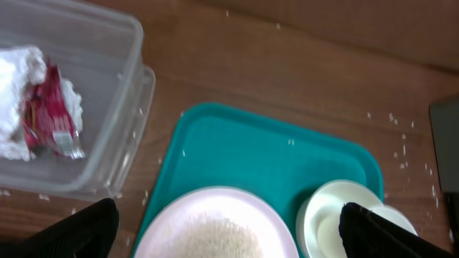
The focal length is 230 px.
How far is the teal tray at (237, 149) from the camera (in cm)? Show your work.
Actual span ≈ 30.6 cm
Edges: (159, 177), (375, 161)
Span in pixels = √((375 − 159)² + (177 − 161)²) = 217 px
Depth = focal length × actual span / span in pixels = 230 × 30.6 / 217 = 32.4 cm
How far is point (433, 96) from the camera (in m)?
0.433
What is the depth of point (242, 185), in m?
0.310
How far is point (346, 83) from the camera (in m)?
0.406
